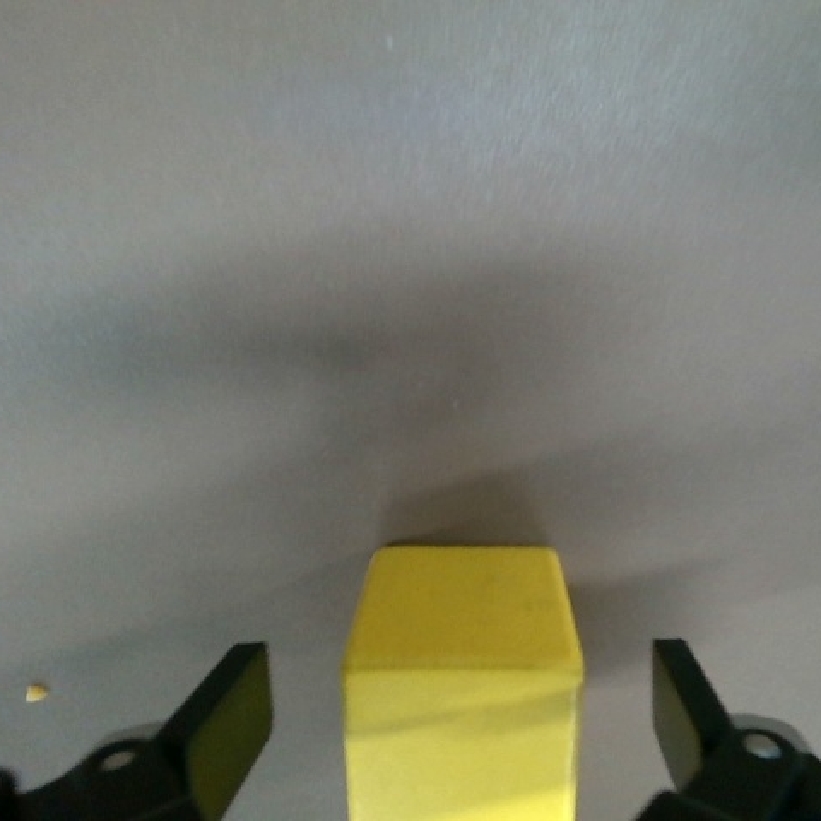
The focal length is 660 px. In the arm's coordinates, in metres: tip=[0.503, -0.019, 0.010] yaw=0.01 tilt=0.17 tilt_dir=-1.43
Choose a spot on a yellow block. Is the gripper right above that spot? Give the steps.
Yellow block: pixel (460, 683)
Spot straight below the gripper: (461, 654)
Gap right in the image ≈ 0.001 m
Gap up in the image ≈ 0.019 m (measured in the arm's xy plane; from this camera angle, the point appears below the landing spot)
Image right, in the arm's axes = (cos(yaw), sin(yaw)) = (cos(0.01), sin(0.01)) = (1.000, 0.010)
Image up, in the arm's axes = (-sin(yaw), cos(yaw)) = (-0.010, 1.000)
Move = gap right · image right + gap up · image up = 0.001 · (1.000, 0.010) + 0.019 · (-0.010, 1.000) = (0.001, 0.019) m
Target = tip + move = (0.503, -0.019) + (0.001, 0.019) = (0.504, 0.000) m
Length of the move = √(0.001² + 0.019²) = 0.019 m
Lined up (within 0.02 m)? 0.019 < 0.02, so yes
